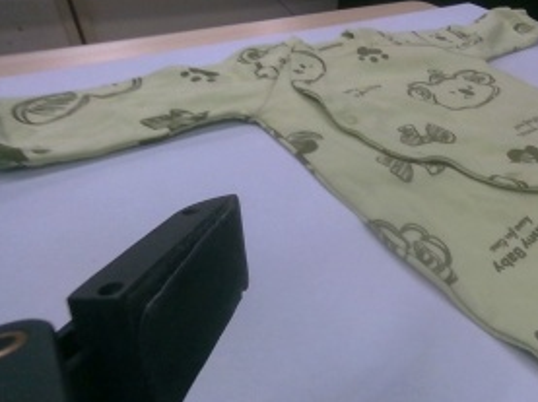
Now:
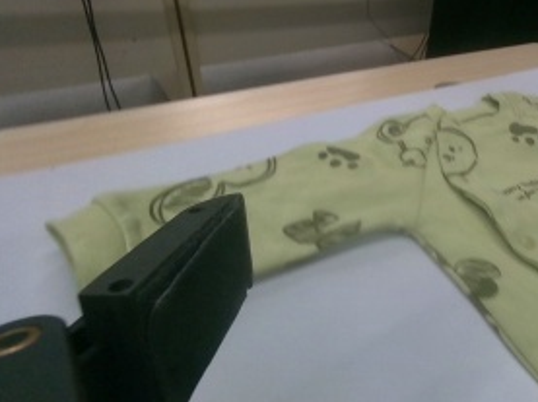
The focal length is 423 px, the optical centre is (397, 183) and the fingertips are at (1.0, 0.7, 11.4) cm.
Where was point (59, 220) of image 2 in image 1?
out of view
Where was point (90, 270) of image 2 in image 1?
out of view
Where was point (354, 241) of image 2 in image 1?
[203, 125]
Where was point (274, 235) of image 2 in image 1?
[132, 126]
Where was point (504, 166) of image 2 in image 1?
[347, 76]
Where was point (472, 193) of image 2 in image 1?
[312, 91]
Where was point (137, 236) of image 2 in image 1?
out of view
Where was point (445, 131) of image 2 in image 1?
[298, 53]
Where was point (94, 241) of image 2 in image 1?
out of view
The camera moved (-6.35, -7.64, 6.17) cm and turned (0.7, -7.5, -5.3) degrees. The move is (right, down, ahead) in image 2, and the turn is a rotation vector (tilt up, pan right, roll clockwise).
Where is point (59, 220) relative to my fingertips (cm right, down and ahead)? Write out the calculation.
Same point in image 1: out of view, so can't triangulate
Depth by eye ≈ 20.9 cm
Right of the camera ≈ -16.9 cm
Down from the camera ≈ 1.8 cm
Offset = (right, down, depth) − fingertips = (-16.9, 1.8, 20.9) − (1.0, 0.7, 11.4) = (-17.9, 1.1, 9.5) cm
Is that point where the fingertips would close? no
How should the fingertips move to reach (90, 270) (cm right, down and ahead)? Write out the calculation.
Same point in image 1: out of view, so can't triangulate
Depth by eye ≈ 18.9 cm
Right of the camera ≈ -13.9 cm
Down from the camera ≈ 3.9 cm
Offset = (right, down, depth) − fingertips = (-13.9, 3.9, 18.9) − (1.0, 0.7, 11.4) = (-14.9, 3.2, 7.5) cm
Is that point where the fingertips would close? no
